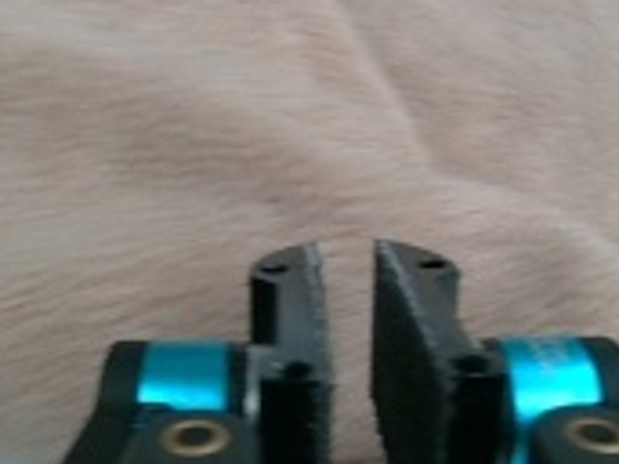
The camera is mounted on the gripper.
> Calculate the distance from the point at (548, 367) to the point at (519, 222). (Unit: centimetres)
approximately 10.7 centimetres
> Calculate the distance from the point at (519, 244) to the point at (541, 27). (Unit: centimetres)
approximately 9.8 centimetres
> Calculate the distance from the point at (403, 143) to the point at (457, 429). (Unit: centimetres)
approximately 13.7 centimetres
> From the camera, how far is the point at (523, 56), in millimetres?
approximately 242 millimetres
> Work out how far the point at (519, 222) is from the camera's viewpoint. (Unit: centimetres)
approximately 18.6 centimetres
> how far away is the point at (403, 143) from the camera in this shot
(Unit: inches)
approximately 8.2 inches
